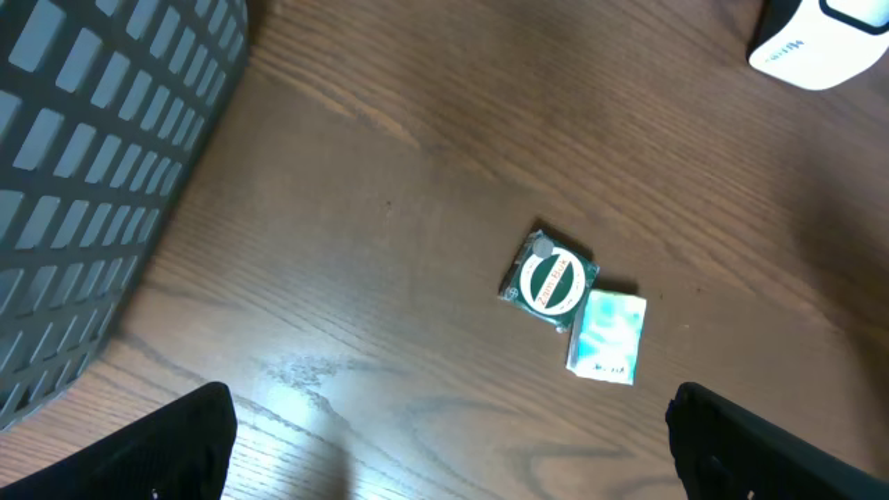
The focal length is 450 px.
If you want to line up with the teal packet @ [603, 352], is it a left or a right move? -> right
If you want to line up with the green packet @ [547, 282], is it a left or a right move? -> right
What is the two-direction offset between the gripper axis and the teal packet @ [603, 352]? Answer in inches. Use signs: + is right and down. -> (5.1, 6.7)
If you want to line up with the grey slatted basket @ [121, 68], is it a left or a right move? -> left
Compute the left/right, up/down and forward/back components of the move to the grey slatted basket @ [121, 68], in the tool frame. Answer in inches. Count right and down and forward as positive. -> (-6.1, -2.2, 6.1)
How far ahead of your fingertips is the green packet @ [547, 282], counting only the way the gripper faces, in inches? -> 10.1
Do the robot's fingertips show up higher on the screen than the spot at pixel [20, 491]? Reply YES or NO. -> YES
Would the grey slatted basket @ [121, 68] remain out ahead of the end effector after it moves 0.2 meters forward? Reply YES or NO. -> NO
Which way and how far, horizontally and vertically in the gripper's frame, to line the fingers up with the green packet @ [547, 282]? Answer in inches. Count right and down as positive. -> (3.3, 4.6)
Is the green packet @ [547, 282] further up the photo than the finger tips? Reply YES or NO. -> YES
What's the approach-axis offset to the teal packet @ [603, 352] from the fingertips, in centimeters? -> 23.1
